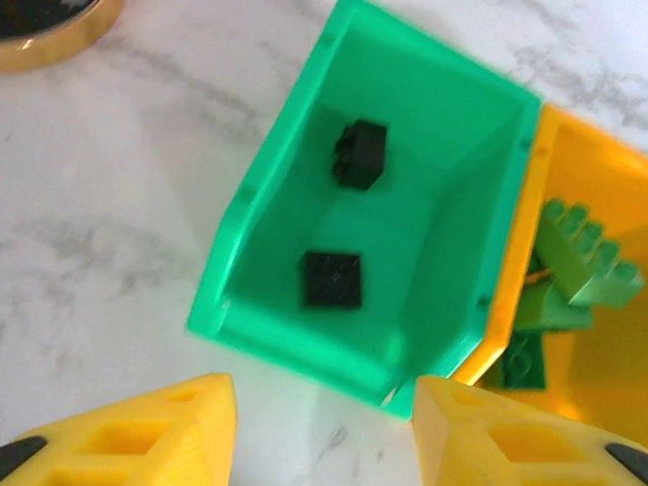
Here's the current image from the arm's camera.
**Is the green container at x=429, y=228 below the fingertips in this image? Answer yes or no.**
No.

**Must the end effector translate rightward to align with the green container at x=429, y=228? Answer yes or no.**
yes

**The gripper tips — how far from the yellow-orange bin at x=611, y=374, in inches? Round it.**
The fingertips are 9 in from the yellow-orange bin at x=611, y=374.

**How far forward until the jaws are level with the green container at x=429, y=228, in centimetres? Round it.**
Still 18 cm.

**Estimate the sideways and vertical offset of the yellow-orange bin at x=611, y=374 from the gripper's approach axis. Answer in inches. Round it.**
The in-plane displacement from the gripper axis to the yellow-orange bin at x=611, y=374 amounts to 6 in right and 4 in down.

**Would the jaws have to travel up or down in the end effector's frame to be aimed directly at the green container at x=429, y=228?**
In the gripper's frame, pointing straight at the green container at x=429, y=228 requires the gripper to move down.

